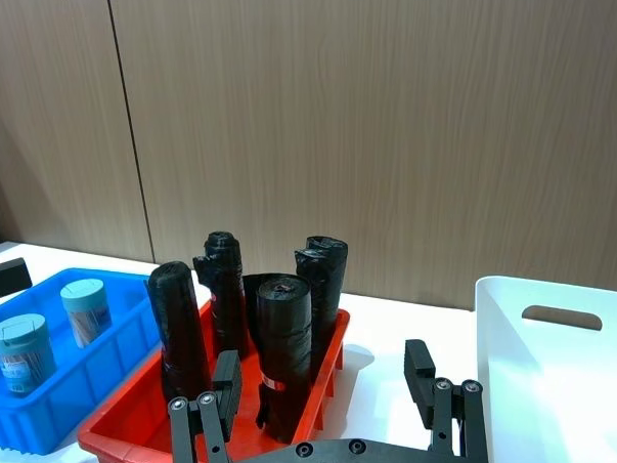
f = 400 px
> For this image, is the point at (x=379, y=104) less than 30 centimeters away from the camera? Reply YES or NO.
NO
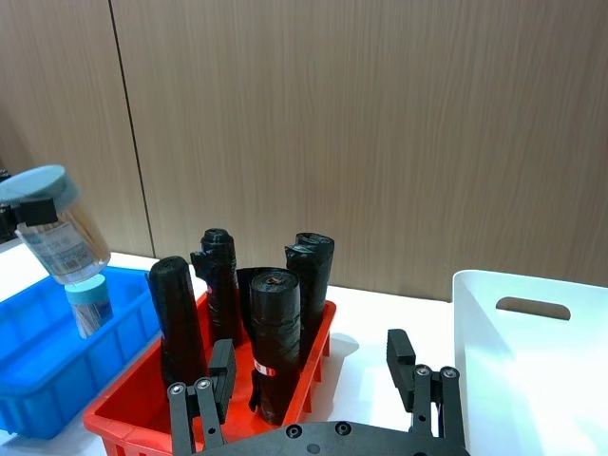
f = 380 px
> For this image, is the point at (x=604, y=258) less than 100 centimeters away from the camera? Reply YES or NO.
YES
